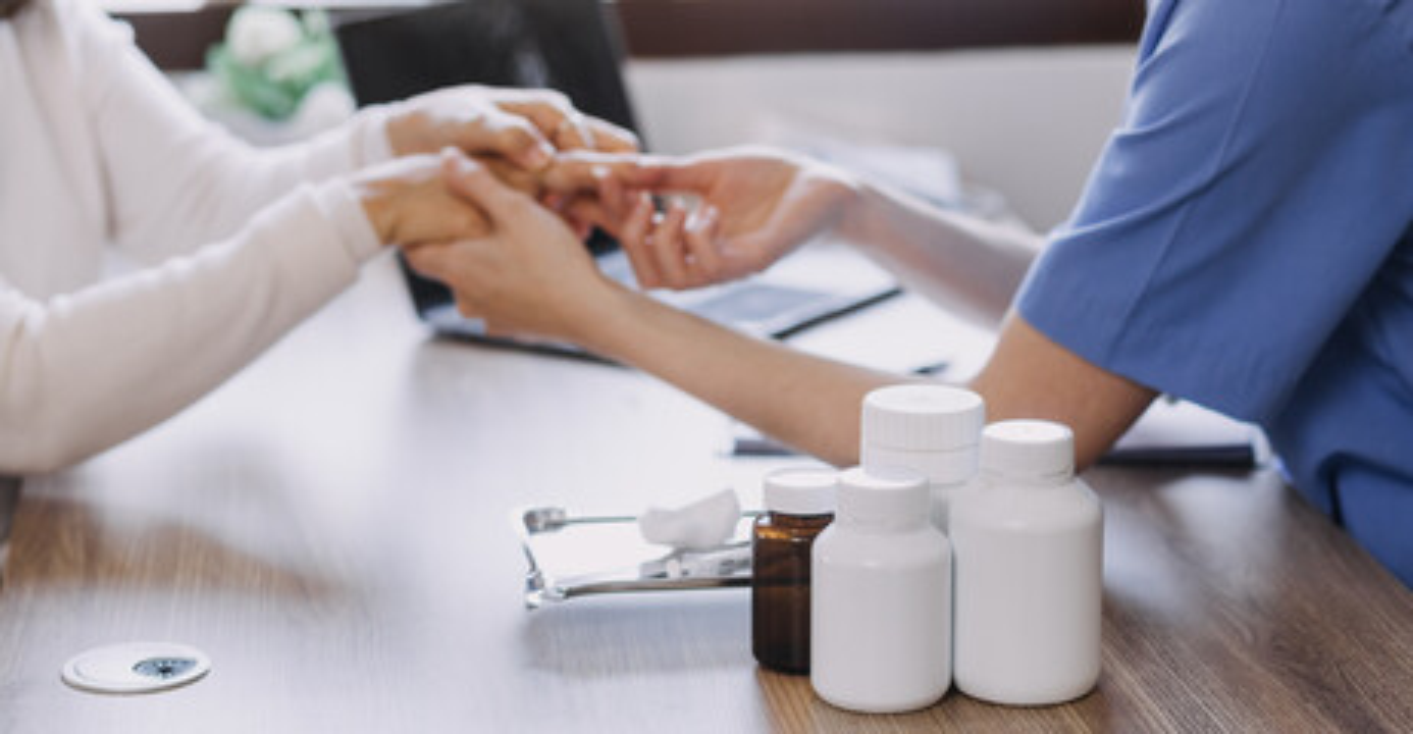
The physical length of the amber glass bottle at (787, 564) comes to roughly 8.5 cm.
A ruler laid along the medicine bottle at (1029, 570) would read about 11.4 cm.
The estimated width of the medicine bottle at (1029, 570) is 6.0 cm.
Based on the photo, the length of the white bottle cap at (922, 429) is estimated at 4.8 cm.
The distance of the medicine bottle at (1029, 570) from the amber glass bottle at (787, 564) is about 10.7 cm.
